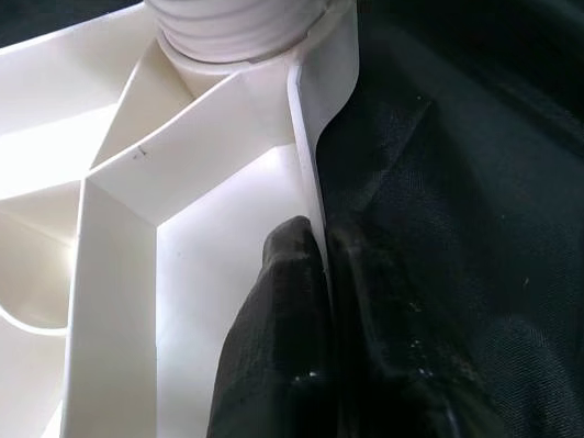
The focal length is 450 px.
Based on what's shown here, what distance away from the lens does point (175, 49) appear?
0.11 meters

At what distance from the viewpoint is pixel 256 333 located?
0.06 meters

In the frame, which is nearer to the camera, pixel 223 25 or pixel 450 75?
pixel 223 25

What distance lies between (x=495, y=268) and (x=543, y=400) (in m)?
0.03

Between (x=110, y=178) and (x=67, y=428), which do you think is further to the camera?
(x=110, y=178)

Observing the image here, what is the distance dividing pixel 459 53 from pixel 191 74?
9.6 centimetres

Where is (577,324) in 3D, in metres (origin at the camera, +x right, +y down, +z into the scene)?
(0.069, 0.026, 0.109)

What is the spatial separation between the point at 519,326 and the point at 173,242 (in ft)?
0.32

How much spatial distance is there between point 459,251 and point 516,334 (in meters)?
0.03

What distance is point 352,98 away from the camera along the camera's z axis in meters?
0.15

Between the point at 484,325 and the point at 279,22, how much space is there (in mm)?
87

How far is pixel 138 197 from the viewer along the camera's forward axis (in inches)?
4.88

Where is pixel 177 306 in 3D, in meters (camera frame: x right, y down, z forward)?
(-0.032, 0.025, 0.126)

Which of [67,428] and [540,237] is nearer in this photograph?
[67,428]

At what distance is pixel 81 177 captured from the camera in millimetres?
112

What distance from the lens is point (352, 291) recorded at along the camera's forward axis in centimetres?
6.9

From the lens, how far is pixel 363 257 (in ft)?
0.23

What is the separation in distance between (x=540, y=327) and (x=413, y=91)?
8.1cm

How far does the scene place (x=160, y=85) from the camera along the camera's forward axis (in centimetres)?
13.1

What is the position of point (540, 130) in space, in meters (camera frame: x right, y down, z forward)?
(0.077, -0.028, 0.138)

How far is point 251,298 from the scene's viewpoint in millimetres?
73
